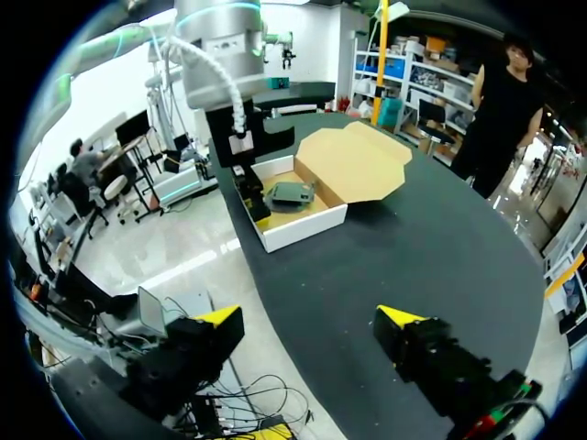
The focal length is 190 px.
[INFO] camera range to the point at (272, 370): 734 mm
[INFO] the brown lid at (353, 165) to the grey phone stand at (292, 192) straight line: 132 mm
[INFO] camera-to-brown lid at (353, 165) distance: 351 mm
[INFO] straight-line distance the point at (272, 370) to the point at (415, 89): 3437 mm
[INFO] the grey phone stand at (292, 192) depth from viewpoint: 351 mm
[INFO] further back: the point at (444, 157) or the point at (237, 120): the point at (444, 157)
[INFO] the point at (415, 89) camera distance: 1845 mm
